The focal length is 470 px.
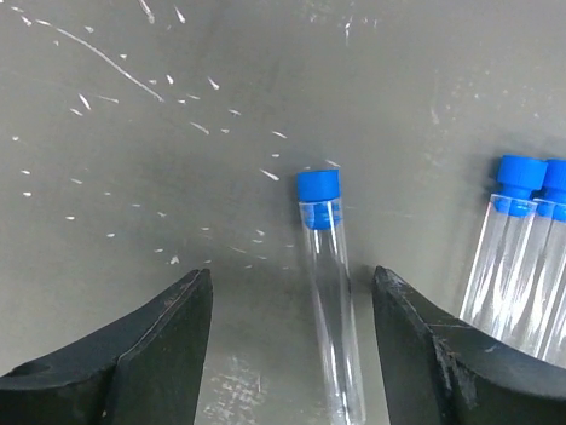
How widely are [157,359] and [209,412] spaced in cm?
7.9

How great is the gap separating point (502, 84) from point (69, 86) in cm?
13.4

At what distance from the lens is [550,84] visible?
0.468 ft

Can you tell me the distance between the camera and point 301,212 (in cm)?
14.7

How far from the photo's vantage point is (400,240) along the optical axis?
150 millimetres

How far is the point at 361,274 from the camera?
0.151 m

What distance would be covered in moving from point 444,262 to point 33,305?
0.446ft

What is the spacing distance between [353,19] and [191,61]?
0.167ft

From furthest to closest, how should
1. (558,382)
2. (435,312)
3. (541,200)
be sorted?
(541,200) → (435,312) → (558,382)

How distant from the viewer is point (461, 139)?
14.6cm

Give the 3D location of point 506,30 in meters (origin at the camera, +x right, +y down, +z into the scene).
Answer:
(0.067, -0.055, 0.142)

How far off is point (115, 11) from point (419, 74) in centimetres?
9.5

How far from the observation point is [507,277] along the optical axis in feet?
0.490

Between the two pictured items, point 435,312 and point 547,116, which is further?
point 547,116

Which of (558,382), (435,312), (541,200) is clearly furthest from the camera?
(541,200)

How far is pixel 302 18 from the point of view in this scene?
14.3cm

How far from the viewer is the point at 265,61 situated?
0.145 metres

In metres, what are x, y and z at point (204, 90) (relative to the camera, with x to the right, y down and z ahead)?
(-0.024, -0.038, 0.147)

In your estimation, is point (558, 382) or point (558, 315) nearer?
point (558, 382)

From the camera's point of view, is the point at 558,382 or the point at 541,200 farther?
the point at 541,200

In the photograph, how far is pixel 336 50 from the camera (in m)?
0.144

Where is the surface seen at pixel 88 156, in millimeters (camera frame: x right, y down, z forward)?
(-62, -18, 150)

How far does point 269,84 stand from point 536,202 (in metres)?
0.088
